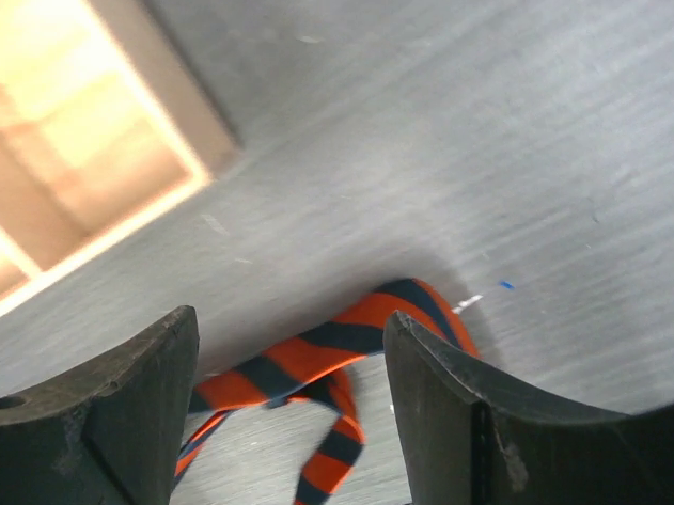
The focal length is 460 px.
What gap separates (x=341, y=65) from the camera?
0.215 meters

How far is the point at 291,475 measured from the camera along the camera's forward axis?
1.175 feet

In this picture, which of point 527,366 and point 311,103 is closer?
point 311,103

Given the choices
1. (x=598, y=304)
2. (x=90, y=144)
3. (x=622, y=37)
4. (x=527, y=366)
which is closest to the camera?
(x=622, y=37)

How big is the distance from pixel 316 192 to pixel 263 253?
49 mm

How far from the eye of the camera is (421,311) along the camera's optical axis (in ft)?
0.843

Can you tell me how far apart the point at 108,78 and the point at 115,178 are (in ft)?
0.172

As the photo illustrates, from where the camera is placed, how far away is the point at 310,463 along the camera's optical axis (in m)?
0.345

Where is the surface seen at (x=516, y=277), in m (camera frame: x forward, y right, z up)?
(0.262, 0.098, -0.014)

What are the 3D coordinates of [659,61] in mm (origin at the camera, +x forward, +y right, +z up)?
(209, 137, 82)

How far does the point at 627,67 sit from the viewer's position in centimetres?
21.1

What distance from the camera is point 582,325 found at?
0.274m

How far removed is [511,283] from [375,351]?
3.35 inches

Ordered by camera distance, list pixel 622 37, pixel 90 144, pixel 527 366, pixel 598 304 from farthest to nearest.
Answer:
pixel 527 366
pixel 598 304
pixel 90 144
pixel 622 37

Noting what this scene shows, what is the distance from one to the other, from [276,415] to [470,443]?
0.273m

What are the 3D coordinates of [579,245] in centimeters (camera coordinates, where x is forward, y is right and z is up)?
(25.1, 12.6, 0.4)

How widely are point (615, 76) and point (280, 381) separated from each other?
0.226 m

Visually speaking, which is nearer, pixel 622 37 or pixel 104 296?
pixel 622 37

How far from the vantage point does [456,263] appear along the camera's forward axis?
0.260 m

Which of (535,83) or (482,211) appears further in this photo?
(482,211)

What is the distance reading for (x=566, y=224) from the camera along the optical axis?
246mm

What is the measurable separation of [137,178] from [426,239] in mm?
161

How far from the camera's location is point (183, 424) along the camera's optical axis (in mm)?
125
